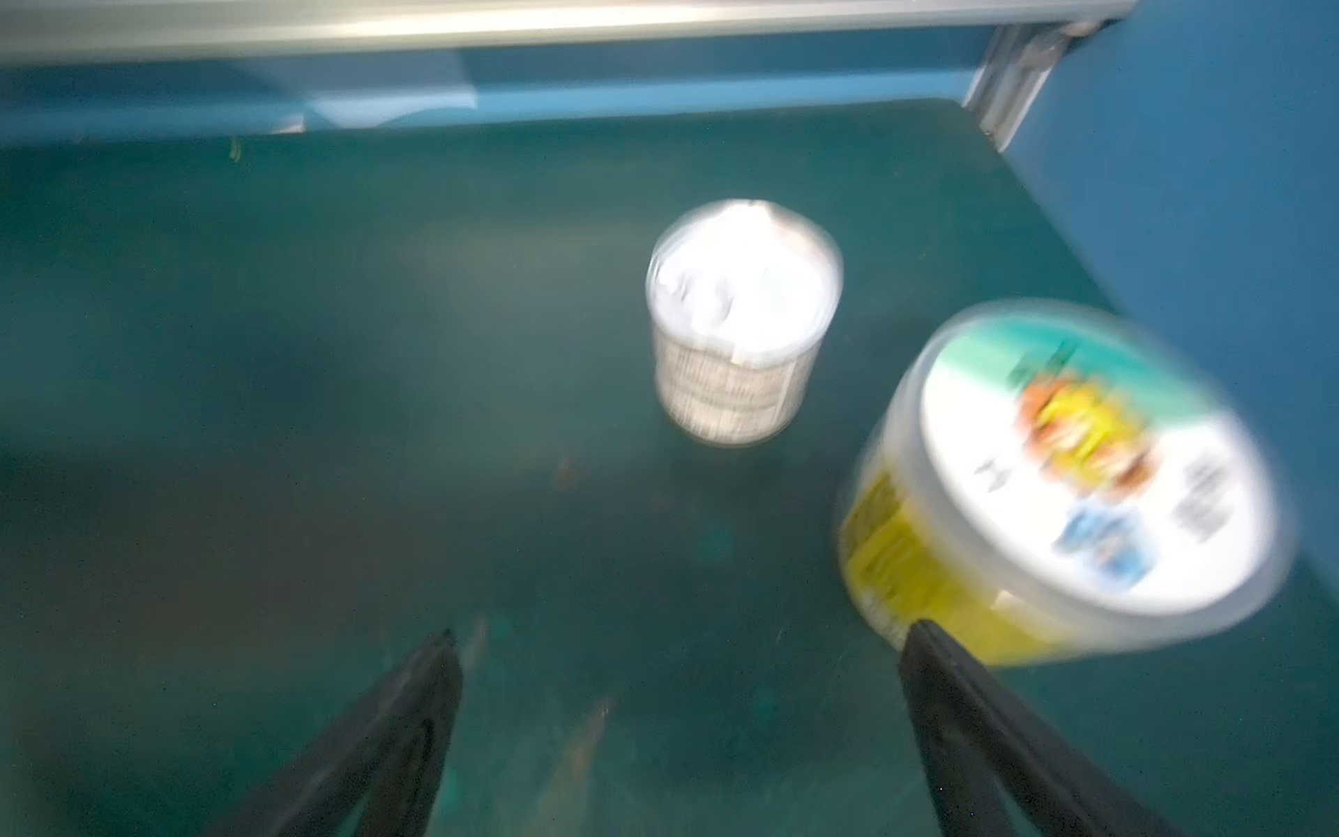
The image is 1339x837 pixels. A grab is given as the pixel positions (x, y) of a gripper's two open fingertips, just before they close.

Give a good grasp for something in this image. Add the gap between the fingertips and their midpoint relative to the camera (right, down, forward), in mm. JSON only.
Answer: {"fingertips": [[639, 317], [832, 351]], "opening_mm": 90, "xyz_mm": [29, -26, 218]}

